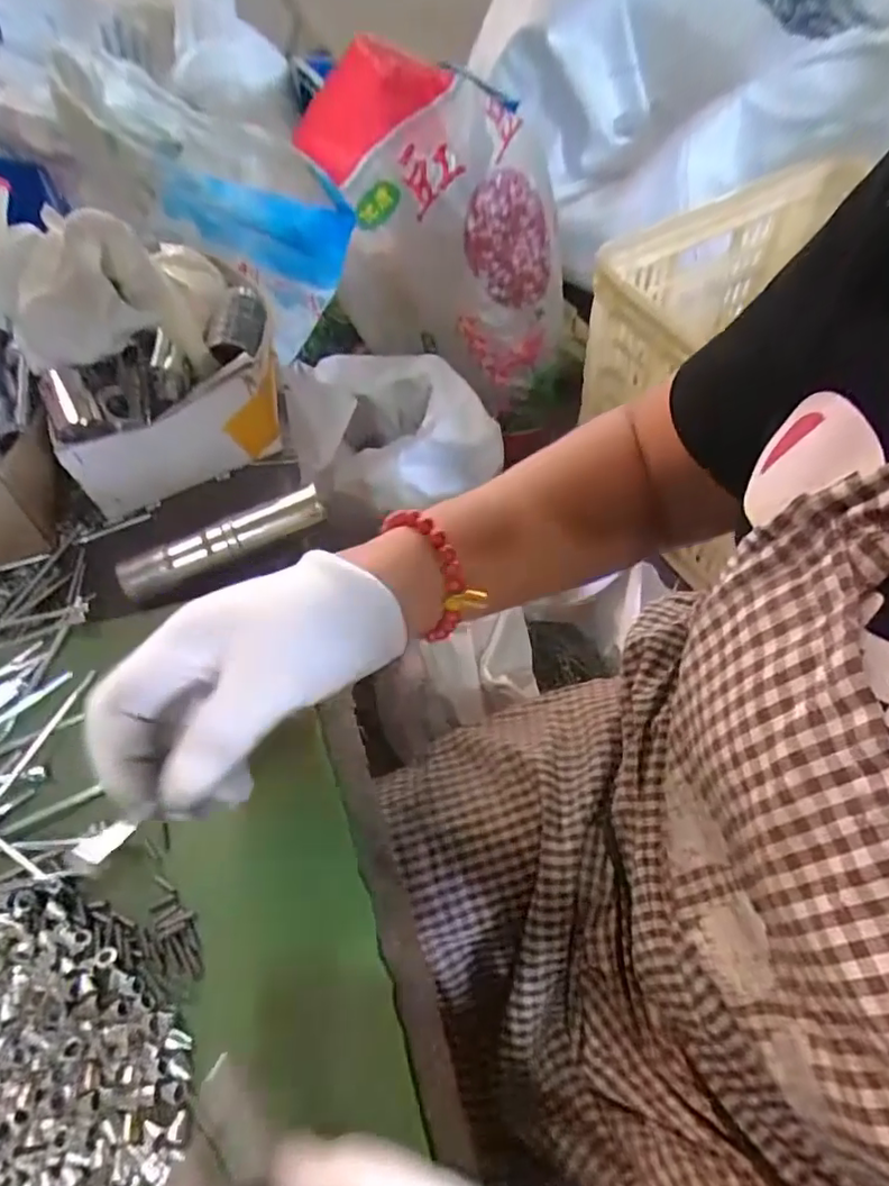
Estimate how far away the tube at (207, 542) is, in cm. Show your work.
Edge pixels: (120, 588), (321, 503)
Real span ≈ 12.8 cm
Span in the image = sqrt((321 - 120)^2 + (588 - 503)^2) = 218 px
Focal length ≈ 640 px
Distance from the camera = focal length * real span / span in the image = 640 * 12.8 / 218 = 37.6 cm
